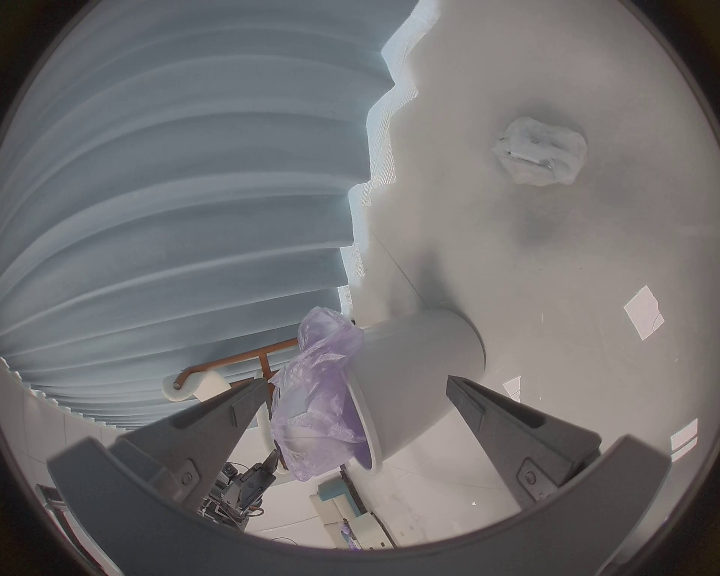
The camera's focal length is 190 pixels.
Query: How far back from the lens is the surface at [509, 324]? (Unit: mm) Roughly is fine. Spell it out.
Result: two hundred forty-one millimetres
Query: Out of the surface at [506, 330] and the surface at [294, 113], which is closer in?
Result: the surface at [506, 330]
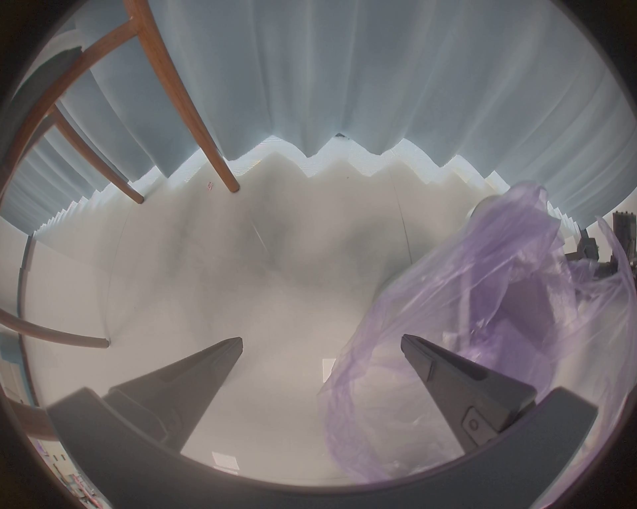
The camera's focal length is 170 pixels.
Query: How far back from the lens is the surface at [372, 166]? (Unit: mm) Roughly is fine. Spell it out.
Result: four hundred twenty-five millimetres
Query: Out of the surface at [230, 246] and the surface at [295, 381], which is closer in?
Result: the surface at [295, 381]
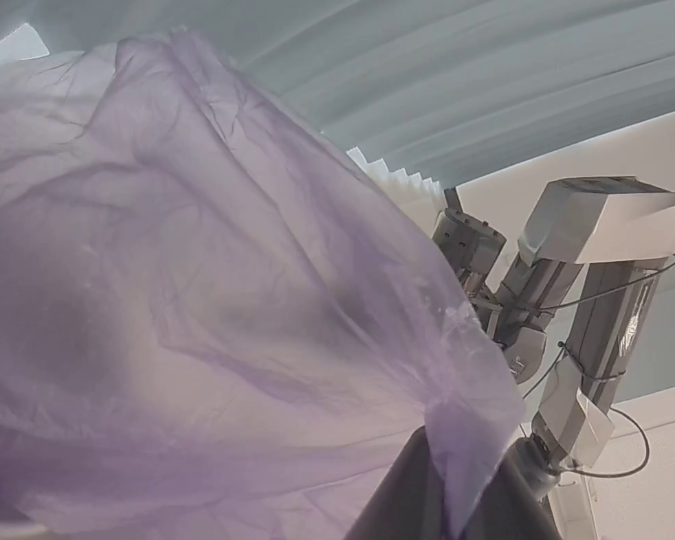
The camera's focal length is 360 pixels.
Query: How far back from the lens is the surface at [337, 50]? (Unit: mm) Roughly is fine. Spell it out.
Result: six hundred fourteen millimetres
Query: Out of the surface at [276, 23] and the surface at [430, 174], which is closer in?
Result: the surface at [276, 23]
